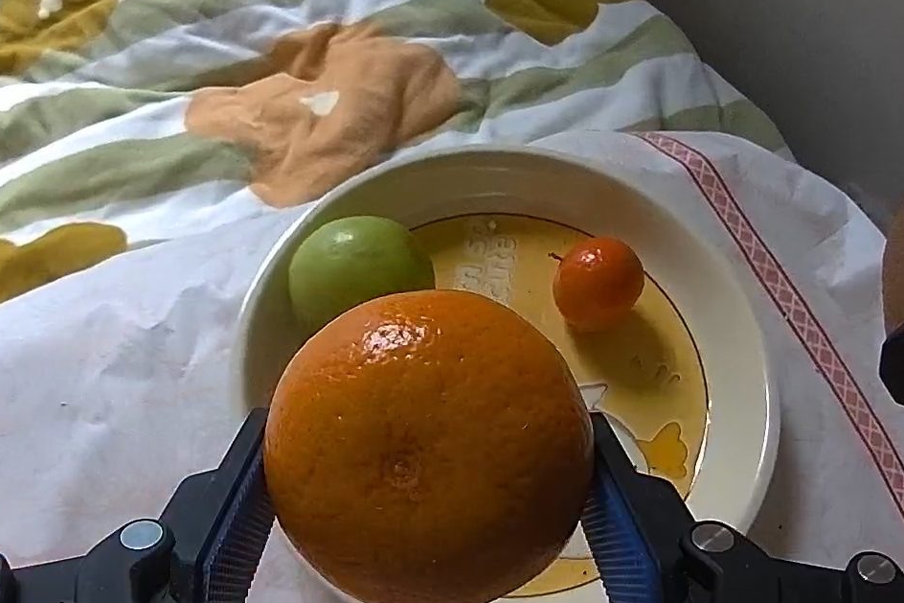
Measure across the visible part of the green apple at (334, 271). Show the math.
True size ≈ 4.6 cm
Edges: (289, 289), (416, 240)
Apparent size = sqrt((416 - 289)^2 + (289 - 240)^2) = 136 px
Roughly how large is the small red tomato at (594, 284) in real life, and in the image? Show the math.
True size ≈ 3.6 cm
Edges: (555, 304), (640, 262)
Apparent size = sqrt((640 - 555)^2 + (304 - 262)^2) = 95 px
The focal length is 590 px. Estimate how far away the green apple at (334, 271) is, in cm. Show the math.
Depth = focal length * true size / apparent size = 590 * 4.6 / 136 = 20.0 cm
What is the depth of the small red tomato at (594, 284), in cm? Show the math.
Depth = focal length * true size / apparent size = 590 * 3.6 / 95 = 22.4 cm
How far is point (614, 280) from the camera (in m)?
0.212
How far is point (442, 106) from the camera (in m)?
0.577
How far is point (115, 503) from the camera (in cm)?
18.9
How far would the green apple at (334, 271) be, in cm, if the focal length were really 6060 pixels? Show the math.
Depth = focal length * true size / apparent size = 6060 * 4.6 / 136 = 205.0 cm
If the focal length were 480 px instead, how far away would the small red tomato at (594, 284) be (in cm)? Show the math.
Depth = focal length * true size / apparent size = 480 * 3.6 / 95 = 18.2 cm
